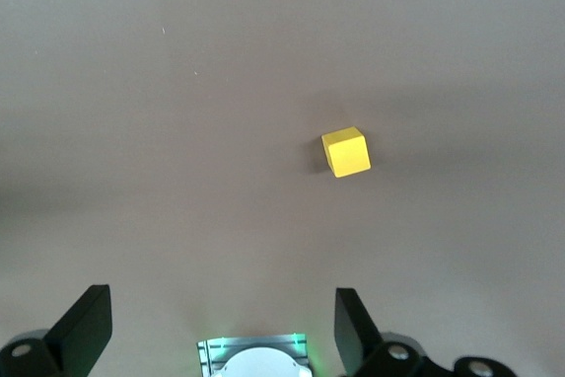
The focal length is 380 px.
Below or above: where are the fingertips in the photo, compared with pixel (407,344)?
above
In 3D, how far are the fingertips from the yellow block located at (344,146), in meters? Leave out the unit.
0.372
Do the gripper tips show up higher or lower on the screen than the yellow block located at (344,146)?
lower
